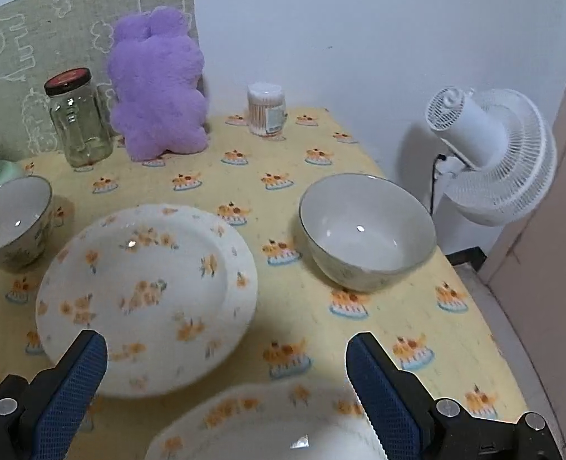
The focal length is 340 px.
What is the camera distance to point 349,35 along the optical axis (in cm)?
53.9

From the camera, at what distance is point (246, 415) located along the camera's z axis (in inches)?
8.45

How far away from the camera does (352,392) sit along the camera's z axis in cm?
22.3

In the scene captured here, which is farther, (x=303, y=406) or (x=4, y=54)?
(x=4, y=54)

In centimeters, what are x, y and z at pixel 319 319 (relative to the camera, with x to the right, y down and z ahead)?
(3.5, 8.0, 30.3)

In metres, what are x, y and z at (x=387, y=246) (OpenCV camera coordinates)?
(0.107, 0.016, 0.339)

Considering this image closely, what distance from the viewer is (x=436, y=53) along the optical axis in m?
0.607

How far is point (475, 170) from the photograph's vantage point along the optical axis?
1.962 ft

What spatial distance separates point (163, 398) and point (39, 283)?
0.199 meters

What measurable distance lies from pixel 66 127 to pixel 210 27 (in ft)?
0.882

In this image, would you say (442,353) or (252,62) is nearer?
(442,353)

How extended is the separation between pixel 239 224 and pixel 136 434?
0.244 meters

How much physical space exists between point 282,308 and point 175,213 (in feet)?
0.482

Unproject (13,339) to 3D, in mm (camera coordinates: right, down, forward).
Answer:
(-264, 109, 251)

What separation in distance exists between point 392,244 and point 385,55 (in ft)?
1.440

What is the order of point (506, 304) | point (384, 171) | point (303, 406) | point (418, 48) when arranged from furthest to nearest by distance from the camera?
point (506, 304) > point (384, 171) > point (418, 48) > point (303, 406)

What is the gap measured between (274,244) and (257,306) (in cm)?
7.8

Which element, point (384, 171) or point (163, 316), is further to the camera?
point (384, 171)

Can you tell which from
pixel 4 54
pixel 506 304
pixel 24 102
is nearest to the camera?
pixel 4 54

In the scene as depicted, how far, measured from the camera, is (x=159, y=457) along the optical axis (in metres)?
0.177

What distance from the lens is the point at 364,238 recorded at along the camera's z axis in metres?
0.345

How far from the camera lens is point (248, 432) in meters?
0.211

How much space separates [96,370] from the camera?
9.0 centimetres
